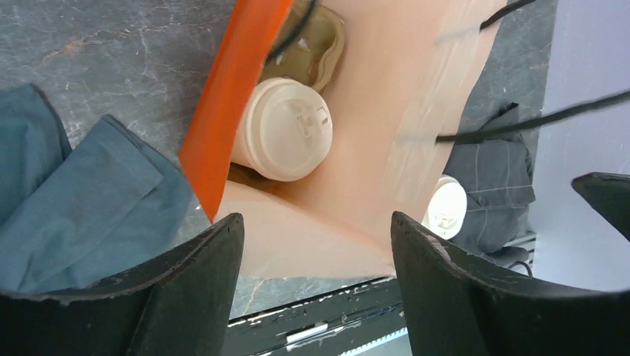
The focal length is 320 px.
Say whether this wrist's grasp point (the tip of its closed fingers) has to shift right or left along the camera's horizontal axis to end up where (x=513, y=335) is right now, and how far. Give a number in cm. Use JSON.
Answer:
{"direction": "right", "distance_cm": 3.6}

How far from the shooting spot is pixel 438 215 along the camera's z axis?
1.362ft

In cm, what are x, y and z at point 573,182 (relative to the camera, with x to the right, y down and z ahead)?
(14.7, 0.2, 18.5)

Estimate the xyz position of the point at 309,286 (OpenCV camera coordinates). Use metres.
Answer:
(-0.016, 0.162, 0.483)

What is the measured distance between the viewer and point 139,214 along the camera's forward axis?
339 mm

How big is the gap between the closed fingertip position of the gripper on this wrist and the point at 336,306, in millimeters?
411

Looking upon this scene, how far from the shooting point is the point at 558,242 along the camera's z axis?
73.9 cm

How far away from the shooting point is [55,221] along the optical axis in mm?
284

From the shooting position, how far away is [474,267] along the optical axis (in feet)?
0.277

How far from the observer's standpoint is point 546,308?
47mm

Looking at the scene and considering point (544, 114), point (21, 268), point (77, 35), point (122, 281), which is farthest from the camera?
point (544, 114)

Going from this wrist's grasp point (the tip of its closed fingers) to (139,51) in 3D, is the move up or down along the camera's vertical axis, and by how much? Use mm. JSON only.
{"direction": "up", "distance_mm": 150}

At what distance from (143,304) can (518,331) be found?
0.071 m

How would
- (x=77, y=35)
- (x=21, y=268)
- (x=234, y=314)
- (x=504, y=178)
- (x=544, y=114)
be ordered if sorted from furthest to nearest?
(x=544, y=114) > (x=504, y=178) > (x=234, y=314) > (x=77, y=35) > (x=21, y=268)

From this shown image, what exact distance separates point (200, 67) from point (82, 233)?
20.7 centimetres

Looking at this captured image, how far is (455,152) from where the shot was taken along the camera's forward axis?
0.544 meters

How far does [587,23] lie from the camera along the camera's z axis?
0.651m

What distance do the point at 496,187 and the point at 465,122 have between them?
132 mm

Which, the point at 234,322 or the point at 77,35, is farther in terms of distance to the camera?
the point at 234,322

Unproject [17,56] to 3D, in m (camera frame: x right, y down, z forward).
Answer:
(-0.270, -0.109, 0.284)

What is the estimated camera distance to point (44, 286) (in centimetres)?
30.3

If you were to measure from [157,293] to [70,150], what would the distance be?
0.325 metres

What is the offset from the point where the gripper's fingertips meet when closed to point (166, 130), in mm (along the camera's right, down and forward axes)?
(-167, -72, 203)

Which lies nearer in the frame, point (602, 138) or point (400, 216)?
point (400, 216)

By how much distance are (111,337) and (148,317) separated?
12 mm

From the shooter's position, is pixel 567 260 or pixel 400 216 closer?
pixel 400 216

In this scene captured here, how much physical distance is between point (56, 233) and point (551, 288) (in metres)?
0.361
